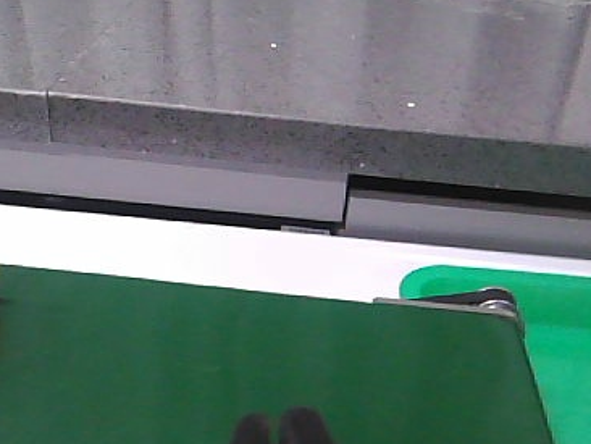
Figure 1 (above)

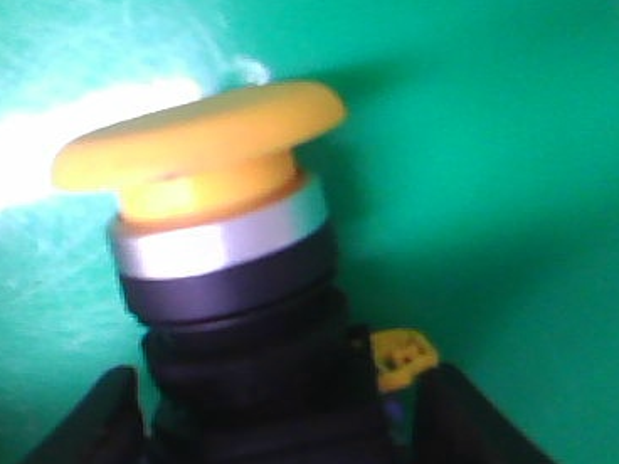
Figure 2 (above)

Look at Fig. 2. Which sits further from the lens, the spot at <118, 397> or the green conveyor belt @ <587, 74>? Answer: the green conveyor belt @ <587, 74>
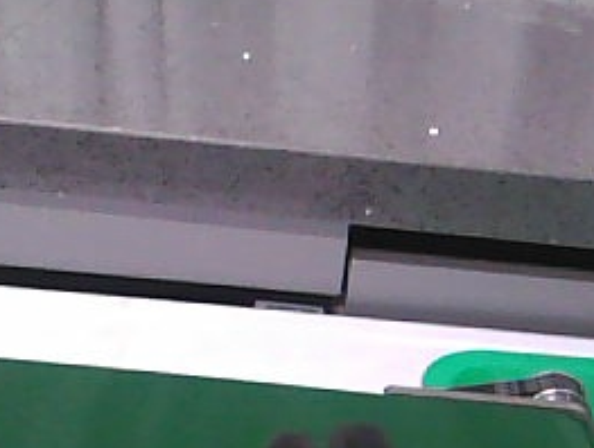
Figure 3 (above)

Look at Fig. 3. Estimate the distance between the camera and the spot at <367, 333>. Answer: approx. 59.9 cm
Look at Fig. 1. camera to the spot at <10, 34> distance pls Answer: approx. 67.3 cm
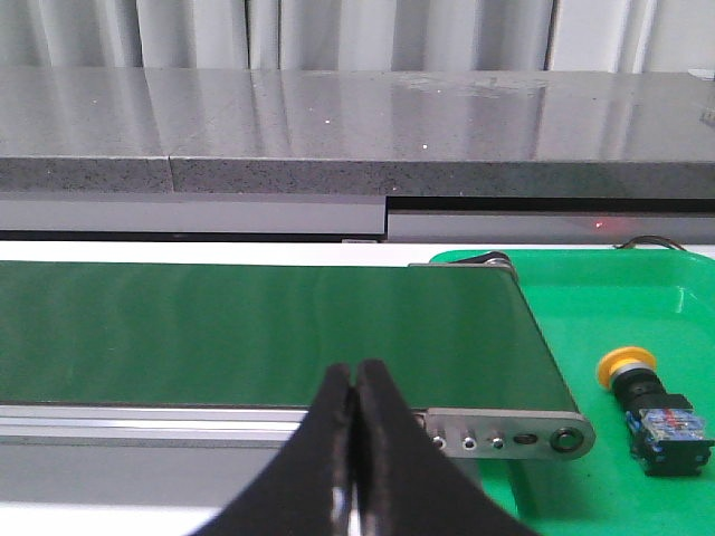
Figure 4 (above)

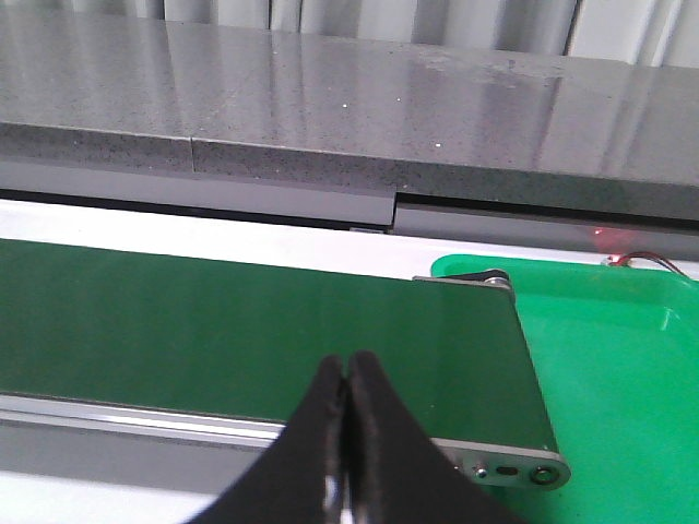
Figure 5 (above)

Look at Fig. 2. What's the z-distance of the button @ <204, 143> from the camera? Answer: approx. 9.1 cm
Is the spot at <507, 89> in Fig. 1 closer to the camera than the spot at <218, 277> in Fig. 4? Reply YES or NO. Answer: NO
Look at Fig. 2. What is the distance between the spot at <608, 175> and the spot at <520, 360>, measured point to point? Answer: approx. 3.2 cm
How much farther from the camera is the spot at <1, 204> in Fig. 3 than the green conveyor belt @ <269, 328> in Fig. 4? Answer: 26.1 cm
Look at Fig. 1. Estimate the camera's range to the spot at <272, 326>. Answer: approx. 39.7 cm
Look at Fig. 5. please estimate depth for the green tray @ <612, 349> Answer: approx. 47.4 cm
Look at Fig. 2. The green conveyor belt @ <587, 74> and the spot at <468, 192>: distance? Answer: approx. 2.5 cm
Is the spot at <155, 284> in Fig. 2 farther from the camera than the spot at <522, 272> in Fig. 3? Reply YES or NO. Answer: NO
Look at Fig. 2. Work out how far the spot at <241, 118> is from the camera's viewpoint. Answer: approx. 9.3 cm
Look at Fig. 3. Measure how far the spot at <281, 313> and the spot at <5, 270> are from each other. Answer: approx. 15.4 cm
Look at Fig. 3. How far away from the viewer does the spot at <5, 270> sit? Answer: approx. 61.8 cm
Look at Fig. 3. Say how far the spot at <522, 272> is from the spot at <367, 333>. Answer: approx. 9.4 cm
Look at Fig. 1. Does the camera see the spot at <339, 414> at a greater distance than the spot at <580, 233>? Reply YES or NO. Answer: NO
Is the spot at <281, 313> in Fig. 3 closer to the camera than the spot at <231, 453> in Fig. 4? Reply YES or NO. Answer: NO
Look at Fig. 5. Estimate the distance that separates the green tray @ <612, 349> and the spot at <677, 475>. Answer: approx. 12.8 cm
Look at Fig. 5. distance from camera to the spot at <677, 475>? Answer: approx. 36.3 cm
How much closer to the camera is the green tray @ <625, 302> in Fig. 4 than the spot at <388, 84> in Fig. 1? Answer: 15.8 cm
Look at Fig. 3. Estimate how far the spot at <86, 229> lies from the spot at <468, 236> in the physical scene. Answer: approx. 20.6 cm
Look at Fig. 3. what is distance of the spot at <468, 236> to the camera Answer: approx. 59.2 cm
